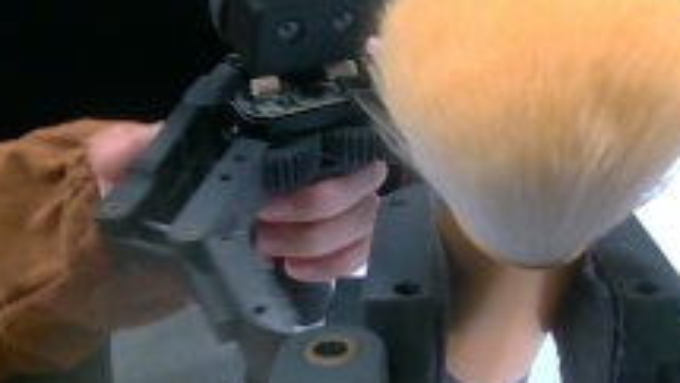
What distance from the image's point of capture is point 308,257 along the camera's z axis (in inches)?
10.15

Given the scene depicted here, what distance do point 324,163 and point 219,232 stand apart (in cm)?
6.6

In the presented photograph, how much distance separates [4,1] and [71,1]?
73 mm

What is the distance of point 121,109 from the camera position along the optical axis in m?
0.921

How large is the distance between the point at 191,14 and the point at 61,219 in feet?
2.032

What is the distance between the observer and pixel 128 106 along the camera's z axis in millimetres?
919

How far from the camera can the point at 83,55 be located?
0.893 m

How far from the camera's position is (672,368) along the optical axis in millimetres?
67

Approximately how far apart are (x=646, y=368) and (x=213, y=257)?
0.400ft

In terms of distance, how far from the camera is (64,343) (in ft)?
1.059

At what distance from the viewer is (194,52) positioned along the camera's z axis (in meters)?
0.893

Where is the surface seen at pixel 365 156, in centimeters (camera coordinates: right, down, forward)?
(0.9, -1.2, 23.4)

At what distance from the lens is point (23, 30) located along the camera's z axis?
34.64 inches

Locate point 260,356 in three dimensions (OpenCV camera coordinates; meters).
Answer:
(-0.017, 0.036, 0.156)

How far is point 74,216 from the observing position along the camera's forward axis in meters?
0.299

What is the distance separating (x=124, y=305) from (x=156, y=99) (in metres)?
0.642

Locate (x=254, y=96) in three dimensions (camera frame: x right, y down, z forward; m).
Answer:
(-0.026, -0.031, 0.228)
